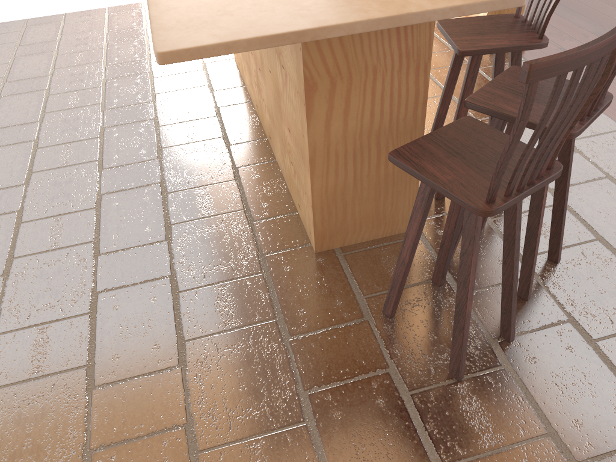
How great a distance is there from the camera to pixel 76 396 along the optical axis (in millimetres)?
2140

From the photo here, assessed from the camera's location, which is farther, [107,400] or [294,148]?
[294,148]

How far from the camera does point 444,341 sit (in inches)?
88.0

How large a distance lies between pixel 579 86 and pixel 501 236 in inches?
56.5

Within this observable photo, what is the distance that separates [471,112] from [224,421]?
2644 mm

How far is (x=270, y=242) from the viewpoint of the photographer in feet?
9.07

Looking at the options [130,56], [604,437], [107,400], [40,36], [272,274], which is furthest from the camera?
[40,36]

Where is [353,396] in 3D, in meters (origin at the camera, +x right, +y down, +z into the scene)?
(0.18, 0.64, 2.07)

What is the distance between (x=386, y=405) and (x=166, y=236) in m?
1.48

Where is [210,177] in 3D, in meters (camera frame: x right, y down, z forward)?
(-0.59, -0.33, 3.24)

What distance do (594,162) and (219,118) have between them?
243cm

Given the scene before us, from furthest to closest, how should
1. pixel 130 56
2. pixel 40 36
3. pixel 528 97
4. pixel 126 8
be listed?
pixel 126 8 > pixel 40 36 > pixel 130 56 > pixel 528 97

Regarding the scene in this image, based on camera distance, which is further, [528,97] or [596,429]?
[596,429]

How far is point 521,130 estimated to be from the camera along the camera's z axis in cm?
133

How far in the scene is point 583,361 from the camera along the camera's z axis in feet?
6.97

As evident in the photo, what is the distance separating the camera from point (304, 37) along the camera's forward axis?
161 centimetres

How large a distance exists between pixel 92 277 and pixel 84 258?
0.16 meters

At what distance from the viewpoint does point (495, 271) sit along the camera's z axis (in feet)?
8.28

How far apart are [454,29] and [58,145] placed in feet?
8.68

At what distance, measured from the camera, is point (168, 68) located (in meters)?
4.47

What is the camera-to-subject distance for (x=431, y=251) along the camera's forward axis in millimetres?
2644

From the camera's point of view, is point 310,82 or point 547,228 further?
point 547,228

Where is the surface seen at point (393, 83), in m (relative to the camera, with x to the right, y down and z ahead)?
(0.35, -0.60, 2.19)
